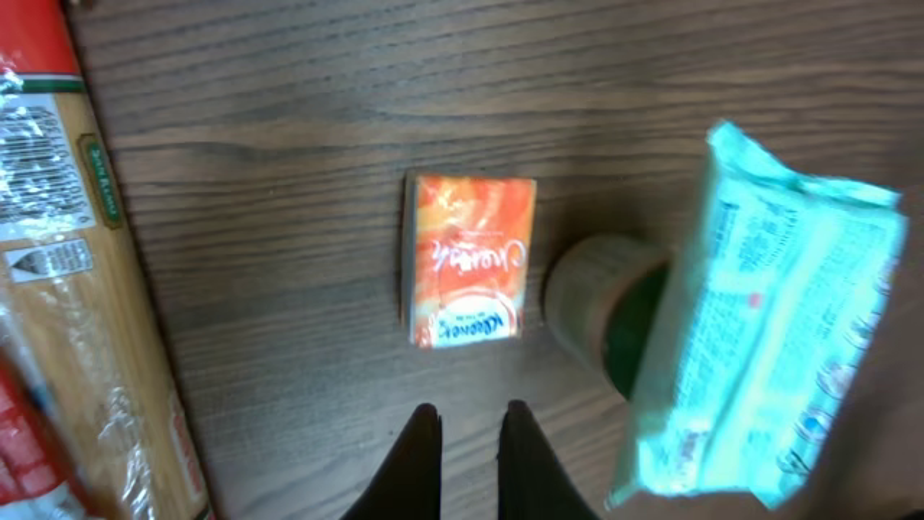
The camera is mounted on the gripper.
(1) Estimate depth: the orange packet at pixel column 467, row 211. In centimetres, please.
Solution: 19.4
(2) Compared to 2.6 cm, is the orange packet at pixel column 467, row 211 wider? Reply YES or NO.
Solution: YES.
